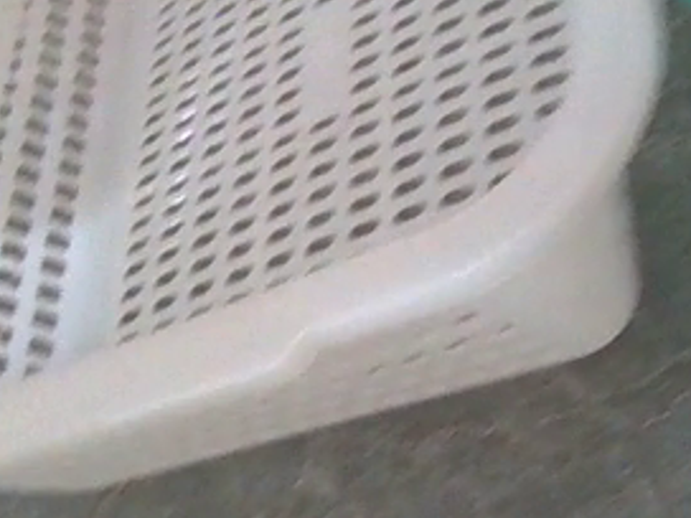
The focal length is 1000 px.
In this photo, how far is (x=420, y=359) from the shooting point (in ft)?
0.723

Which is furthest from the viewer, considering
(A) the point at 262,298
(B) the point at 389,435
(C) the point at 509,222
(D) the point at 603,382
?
(B) the point at 389,435

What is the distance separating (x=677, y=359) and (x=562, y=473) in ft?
0.129

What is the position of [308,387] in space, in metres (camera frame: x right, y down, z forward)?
(-0.008, 0.030, 0.231)

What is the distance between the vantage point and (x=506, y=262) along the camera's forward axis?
0.142m

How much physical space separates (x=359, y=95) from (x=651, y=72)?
196 mm

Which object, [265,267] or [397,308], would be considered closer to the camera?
[397,308]

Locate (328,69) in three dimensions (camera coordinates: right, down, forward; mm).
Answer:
(-4, -62, 348)

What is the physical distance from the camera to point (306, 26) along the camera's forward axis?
36.7 centimetres

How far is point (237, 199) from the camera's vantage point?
1.128 feet

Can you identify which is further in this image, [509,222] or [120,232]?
[120,232]

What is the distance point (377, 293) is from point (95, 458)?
5.92 inches

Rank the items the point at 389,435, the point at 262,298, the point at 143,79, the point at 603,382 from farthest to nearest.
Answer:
the point at 143,79
the point at 389,435
the point at 603,382
the point at 262,298

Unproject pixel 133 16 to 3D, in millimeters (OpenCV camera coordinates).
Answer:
(-83, -95, 429)

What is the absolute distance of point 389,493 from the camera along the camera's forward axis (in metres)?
0.261

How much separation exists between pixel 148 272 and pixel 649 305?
180 mm

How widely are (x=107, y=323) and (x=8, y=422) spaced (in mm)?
164

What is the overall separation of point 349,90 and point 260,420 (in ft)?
0.411

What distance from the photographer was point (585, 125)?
0.465ft

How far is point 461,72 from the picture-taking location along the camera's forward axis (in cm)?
31.0

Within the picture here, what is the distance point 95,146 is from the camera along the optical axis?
390 mm

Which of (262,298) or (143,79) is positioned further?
(143,79)

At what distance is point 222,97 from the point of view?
0.376 metres
